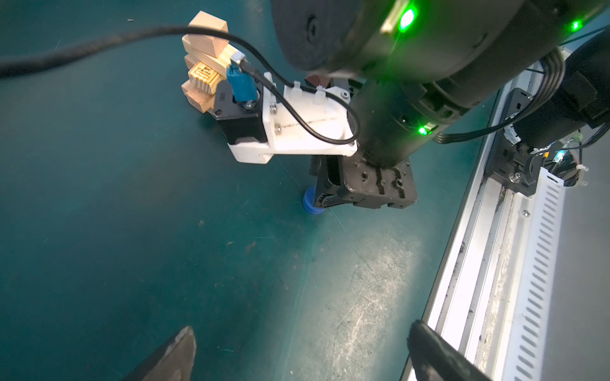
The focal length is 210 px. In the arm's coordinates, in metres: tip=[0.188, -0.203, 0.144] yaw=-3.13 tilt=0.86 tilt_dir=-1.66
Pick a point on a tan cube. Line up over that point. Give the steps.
Tan cube: pixel (208, 44)
Spot straight below the gripper: (283, 318)
Error right in the picture ≈ -0.085 m
Error up in the picture ≈ 0.239 m
Picture right, in the arm's axes = (cos(yaw), sin(yaw)) = (cos(-3.13), sin(-3.13)) = (-1.000, -0.012)
Picture up, in the arm's axes = (-sin(yaw), cos(yaw)) = (0.012, -1.000)
Move = error right × picture right + error up × picture up = -0.085 × (-1.000, -0.012) + 0.239 × (0.012, -1.000) = (0.088, -0.238) m
New position = tip + move = (0.188, -0.203) + (0.088, -0.238) = (0.276, -0.441) m
Length of the move = √(0.088² + (-0.238)²) = 0.254 m
Lined up before the move (within 0.02 m)? 0.254 ≥ 0.02, so no
